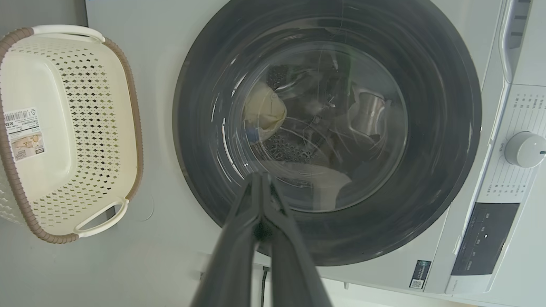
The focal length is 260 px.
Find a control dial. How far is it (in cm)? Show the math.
Location: (526, 149)
Endpoints: (520, 167), (531, 132)
Span in pixels = √((531 - 520)² + (167 - 132)²) = 37 px
Real span ≈ 5.2 cm
Distance = focal length × real span / span in pixels = 260 × 5.2 / 37 = 36.5 cm
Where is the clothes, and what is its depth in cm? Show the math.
Location: (264, 111)
Endpoints: (244, 129), (277, 96)
Span in pixels = √((277 - 244)² + (129 - 96)²) = 47 px
Real span ≈ 9.1 cm
Distance = focal length × real span / span in pixels = 260 × 9.1 / 47 = 50.3 cm
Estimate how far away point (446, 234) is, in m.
0.428
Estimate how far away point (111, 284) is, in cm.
64.8
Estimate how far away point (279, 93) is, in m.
0.493
